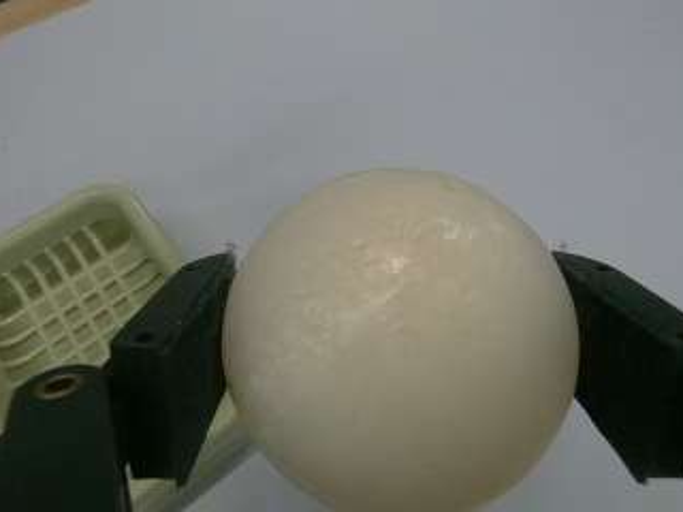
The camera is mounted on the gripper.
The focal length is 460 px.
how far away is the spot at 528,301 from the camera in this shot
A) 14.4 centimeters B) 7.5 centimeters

B)

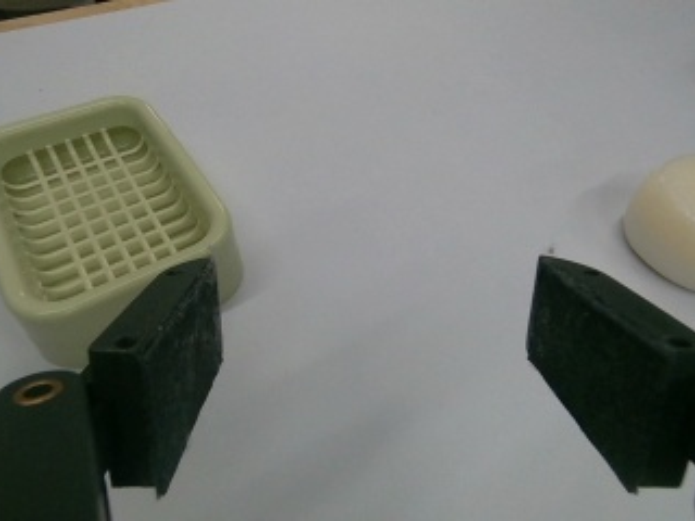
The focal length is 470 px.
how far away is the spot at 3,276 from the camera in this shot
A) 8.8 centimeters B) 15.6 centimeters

B)

